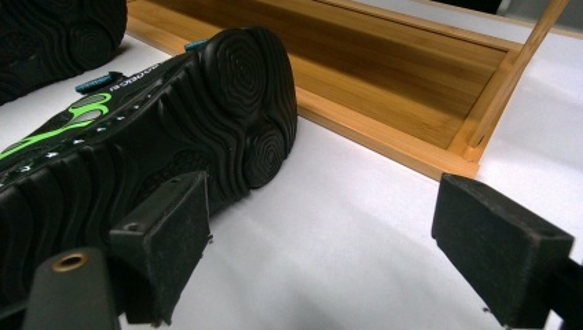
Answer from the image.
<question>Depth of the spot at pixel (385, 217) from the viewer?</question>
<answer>17.1 centimeters</answer>
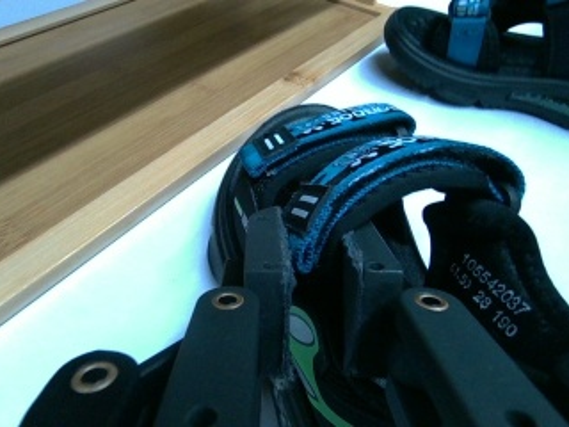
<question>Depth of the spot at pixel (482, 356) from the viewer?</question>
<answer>5.7 centimeters</answer>
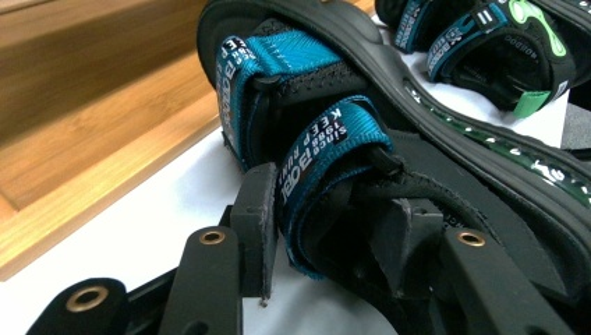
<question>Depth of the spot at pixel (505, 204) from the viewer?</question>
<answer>8.8 centimeters</answer>
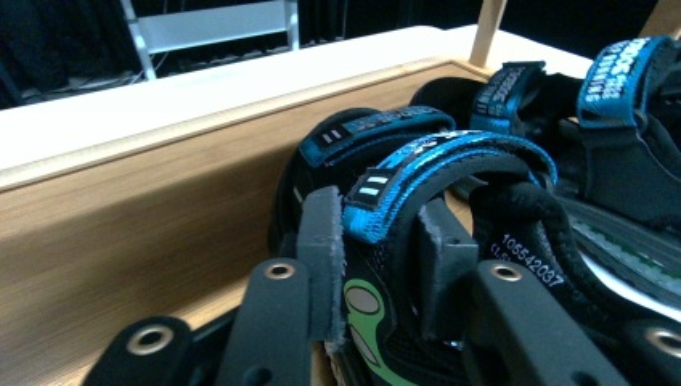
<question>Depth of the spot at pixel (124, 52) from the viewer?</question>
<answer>184.3 centimeters</answer>
